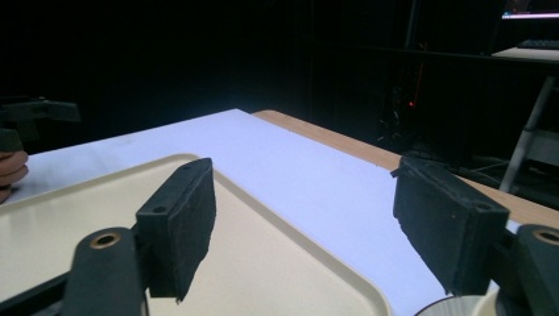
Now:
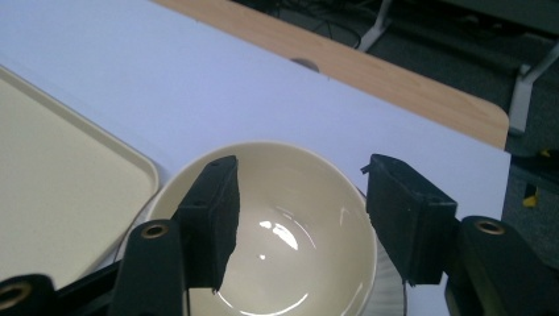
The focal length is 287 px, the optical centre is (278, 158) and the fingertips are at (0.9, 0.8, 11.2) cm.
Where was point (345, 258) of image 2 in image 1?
out of view
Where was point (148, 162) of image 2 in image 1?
[378, 291]
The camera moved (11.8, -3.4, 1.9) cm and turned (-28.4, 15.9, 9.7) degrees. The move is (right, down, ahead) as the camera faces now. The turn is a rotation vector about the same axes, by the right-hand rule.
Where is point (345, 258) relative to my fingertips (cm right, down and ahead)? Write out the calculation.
In image 1: out of view, so can't triangulate
Depth ≈ 17.8 cm
Right of the camera = (x - centre x) · depth / focal length = (345 - 278) · 17.8 / 287 = 4.2 cm
Down from the camera = (y - centre y) · depth / focal length = (258 - 158) · 17.8 / 287 = 6.2 cm
From the fingertips = (right, down, depth) - fingertips = (4.2, 6.2, 17.8) - (0.9, 0.8, 11.2) = (3.3, 5.4, 6.6) cm
If I closed now, would that point be between the fingertips? no
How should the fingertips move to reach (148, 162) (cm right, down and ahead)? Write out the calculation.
In image 1: (378, 291)
Lens distortion: small
Corrected for the turn = (378, 291) rotated by (28.4, -15.9, -9.7) degrees = (296, 128)
Shift in x = 296 - 148 = 148 px
Pixels from centre = 296 - 278 = 18 px
Depth = (focal length · move right - pixels from centre · move ahead) / shift = (287 · 11.8 - 18 · 1.9) / 148 = (3386.6 - 34.2) / 148 = 3352.4 / 148 = 22.7 cm
Right of the camera = (x - centre x) · depth / focal length = (148 - 278) · 22.7 / 287 = -10.3 cm
Down from the camera = (y - centre y) · depth / focal length = (162 - 158) · 22.7 / 287 = 0.3 cm
From the fingertips = (right, down, depth) - fingertips = (-10.3, 0.3, 22.7) - (0.9, 0.8, 11.2) = (-11.2, -0.5, 11.5) cm
If I closed now, would that point be between the fingertips? no
